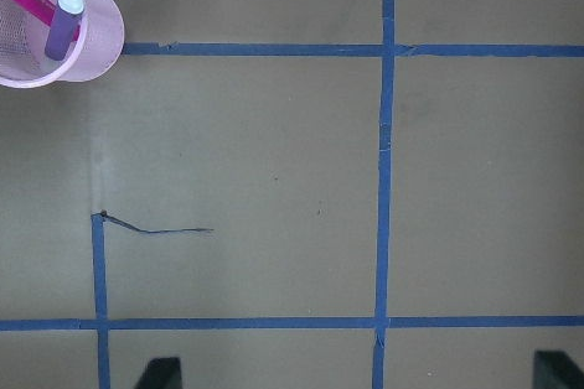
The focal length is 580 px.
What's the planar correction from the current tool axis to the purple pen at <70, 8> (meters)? Move the gripper 0.163 meters left and 0.129 meters up.
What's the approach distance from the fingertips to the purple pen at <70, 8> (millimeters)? Approx. 214 millimeters.
